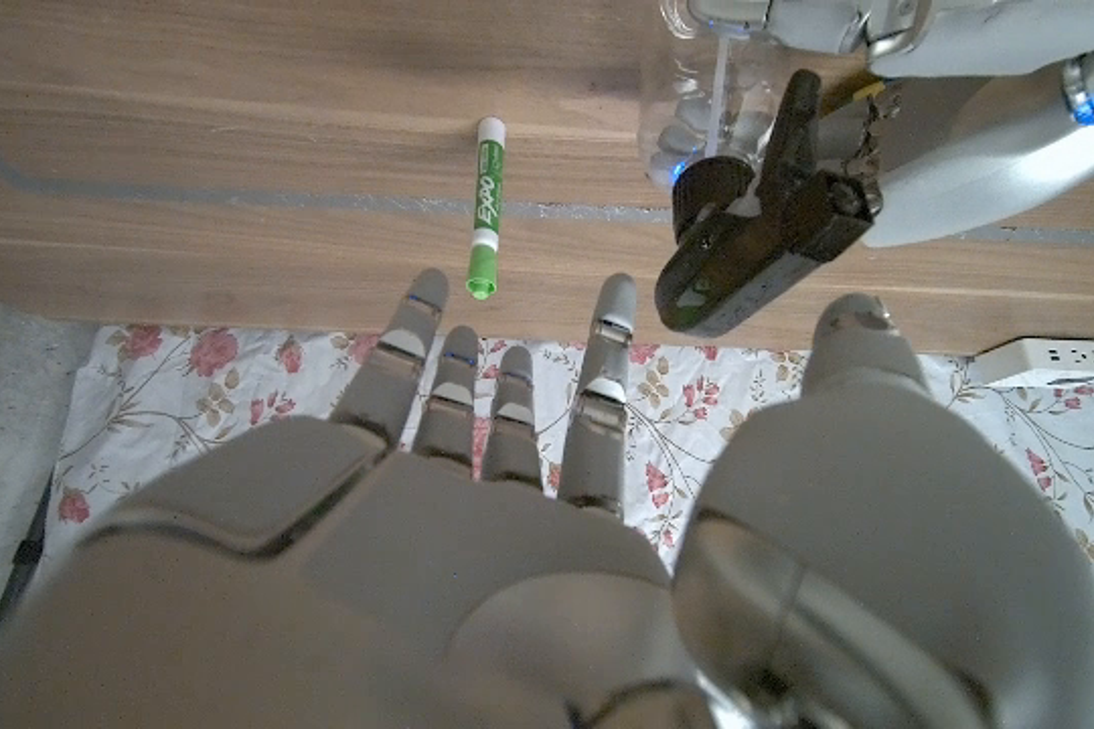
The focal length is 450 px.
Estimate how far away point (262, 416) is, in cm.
58.4
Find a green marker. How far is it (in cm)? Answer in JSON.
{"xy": [481, 284], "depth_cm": 27.3}
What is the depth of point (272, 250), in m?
0.438
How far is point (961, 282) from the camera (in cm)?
49.8
